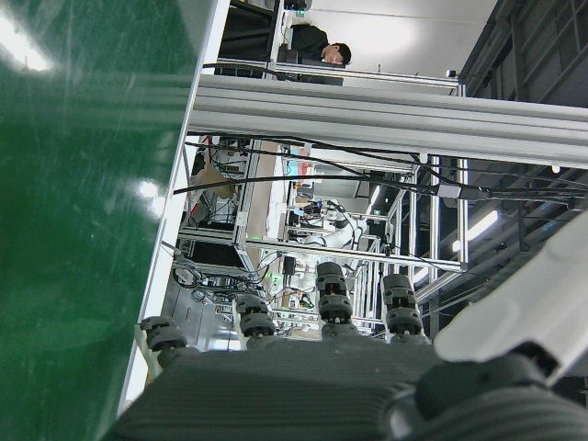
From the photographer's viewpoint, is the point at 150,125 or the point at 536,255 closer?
the point at 536,255

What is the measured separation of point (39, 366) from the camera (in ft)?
0.548

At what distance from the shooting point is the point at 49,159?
0.157 metres

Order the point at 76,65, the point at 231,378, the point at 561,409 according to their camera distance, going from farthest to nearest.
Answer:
the point at 76,65 → the point at 231,378 → the point at 561,409

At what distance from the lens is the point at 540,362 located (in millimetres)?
84

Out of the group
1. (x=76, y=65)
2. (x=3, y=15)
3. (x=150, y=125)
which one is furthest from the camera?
(x=150, y=125)

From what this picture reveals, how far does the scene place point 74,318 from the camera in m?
0.191

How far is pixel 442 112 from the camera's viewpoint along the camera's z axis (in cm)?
46.7

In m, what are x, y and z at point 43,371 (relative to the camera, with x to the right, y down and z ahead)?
(-0.101, 0.060, 0.171)

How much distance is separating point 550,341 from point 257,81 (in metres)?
0.453

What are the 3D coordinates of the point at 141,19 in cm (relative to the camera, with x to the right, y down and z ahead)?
(-8.0, -10.6, 22.1)

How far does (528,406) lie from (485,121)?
1.456ft

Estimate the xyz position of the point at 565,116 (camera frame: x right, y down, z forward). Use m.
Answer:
(0.295, -0.117, 0.463)

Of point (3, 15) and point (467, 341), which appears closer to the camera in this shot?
point (467, 341)

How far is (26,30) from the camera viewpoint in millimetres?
136

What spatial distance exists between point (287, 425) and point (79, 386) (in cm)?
15.8

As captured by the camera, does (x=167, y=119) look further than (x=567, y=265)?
Yes

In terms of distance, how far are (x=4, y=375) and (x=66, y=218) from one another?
0.062m

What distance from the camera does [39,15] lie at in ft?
0.464

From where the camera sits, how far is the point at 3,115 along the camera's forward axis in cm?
13.1

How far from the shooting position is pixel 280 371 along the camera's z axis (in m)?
0.104

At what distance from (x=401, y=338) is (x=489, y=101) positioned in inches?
13.93

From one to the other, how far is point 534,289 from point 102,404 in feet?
0.743
